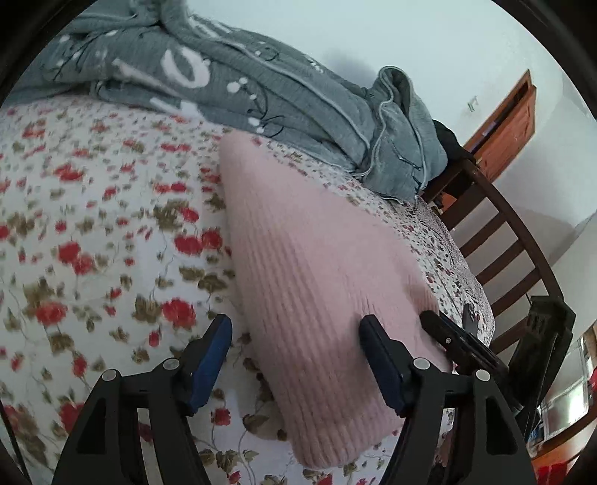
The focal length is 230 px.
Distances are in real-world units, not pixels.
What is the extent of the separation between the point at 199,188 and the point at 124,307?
0.148 metres

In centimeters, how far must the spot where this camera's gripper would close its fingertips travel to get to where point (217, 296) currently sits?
5.6

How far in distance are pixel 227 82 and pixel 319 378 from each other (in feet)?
1.365

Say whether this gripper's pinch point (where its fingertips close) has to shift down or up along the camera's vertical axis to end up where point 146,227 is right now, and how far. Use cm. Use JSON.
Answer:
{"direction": "up", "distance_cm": 6.0}

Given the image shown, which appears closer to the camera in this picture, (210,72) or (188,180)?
(188,180)

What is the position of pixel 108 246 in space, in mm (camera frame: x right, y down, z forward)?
(-128, -9, 119)

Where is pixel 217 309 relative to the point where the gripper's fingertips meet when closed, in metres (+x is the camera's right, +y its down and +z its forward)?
(-0.051, -0.002, 0.012)

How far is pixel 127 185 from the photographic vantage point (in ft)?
0.524

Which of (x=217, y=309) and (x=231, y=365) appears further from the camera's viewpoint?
(x=217, y=309)

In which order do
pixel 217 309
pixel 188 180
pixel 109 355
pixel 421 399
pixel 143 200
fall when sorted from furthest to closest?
pixel 188 180 → pixel 143 200 → pixel 217 309 → pixel 109 355 → pixel 421 399

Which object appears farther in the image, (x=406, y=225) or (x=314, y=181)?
(x=406, y=225)

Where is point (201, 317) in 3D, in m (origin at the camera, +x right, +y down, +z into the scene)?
(-0.058, 0.036, 0.132)

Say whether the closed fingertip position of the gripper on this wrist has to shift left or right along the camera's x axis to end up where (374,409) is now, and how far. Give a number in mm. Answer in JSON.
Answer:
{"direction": "right", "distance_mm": 41}

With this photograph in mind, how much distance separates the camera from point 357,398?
95 mm

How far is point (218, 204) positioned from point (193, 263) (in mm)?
82

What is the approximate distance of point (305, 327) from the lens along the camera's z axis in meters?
0.108

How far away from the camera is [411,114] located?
18.92 inches

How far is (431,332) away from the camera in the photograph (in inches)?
7.12

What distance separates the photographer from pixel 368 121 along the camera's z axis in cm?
46.3

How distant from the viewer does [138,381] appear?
0.061 m

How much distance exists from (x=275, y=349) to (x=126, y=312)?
3.46 inches

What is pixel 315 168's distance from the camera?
16.66 inches

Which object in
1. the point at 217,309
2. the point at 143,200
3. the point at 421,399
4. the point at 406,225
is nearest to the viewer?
the point at 421,399

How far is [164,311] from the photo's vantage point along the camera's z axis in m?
0.119

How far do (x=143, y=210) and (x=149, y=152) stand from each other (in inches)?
4.16

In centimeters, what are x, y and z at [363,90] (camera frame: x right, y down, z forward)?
(24.4, -59.8, 62.7)

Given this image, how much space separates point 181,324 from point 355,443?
0.116 meters
